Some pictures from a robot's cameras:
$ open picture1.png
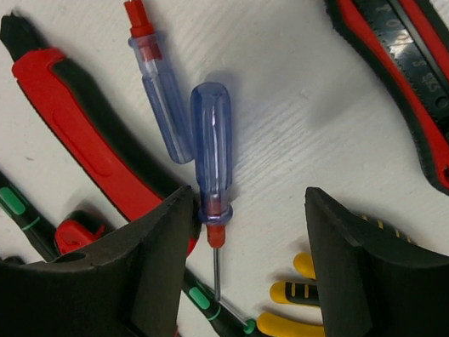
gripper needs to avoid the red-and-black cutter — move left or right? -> Left
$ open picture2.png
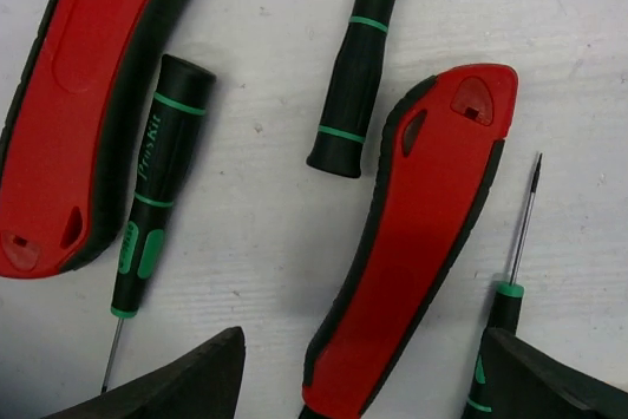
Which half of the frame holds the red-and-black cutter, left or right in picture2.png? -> Right
